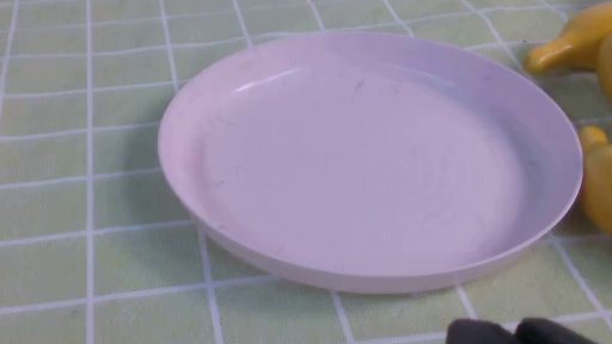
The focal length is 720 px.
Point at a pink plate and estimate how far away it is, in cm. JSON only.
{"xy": [373, 158], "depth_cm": 33.6}
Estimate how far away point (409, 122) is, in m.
0.35
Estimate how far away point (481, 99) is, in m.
0.36
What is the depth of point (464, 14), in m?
0.45
